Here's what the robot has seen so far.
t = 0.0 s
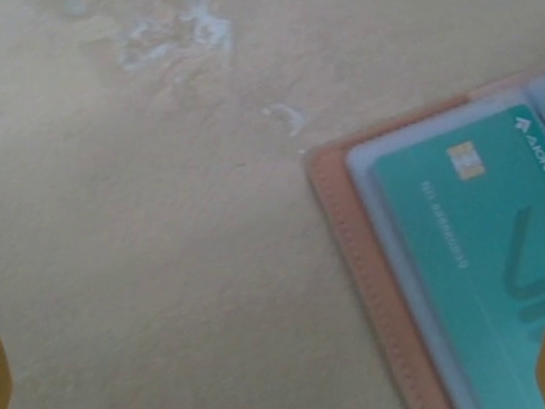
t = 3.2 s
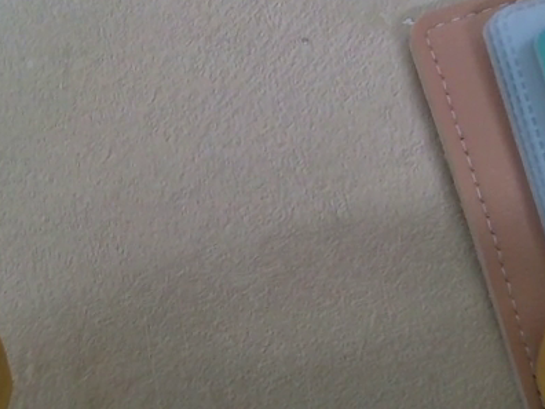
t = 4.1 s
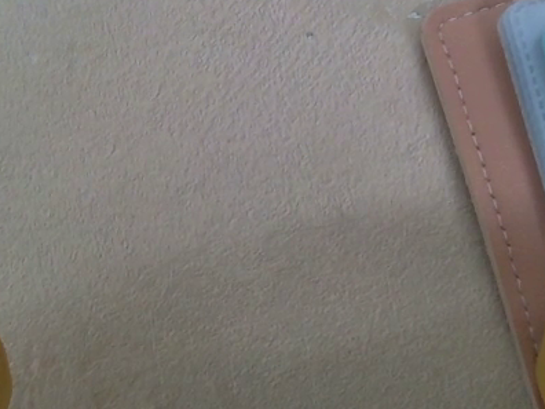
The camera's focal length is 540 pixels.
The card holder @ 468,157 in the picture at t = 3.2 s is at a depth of 102 mm.
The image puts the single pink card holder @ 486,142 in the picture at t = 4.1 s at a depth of 100 mm.
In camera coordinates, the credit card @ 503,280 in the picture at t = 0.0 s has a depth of 158 mm.
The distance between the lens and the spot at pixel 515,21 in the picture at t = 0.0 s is 185 mm.
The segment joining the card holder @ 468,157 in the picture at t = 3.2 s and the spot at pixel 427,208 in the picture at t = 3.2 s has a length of 12 mm.
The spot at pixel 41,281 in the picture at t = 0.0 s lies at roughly 171 mm from the camera.
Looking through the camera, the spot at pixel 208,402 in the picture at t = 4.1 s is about 106 mm away.
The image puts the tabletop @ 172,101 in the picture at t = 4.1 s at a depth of 106 mm.
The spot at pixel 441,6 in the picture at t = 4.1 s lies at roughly 102 mm from the camera.
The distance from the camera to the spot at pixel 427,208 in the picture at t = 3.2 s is 103 mm.
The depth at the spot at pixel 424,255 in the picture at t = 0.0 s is 160 mm.
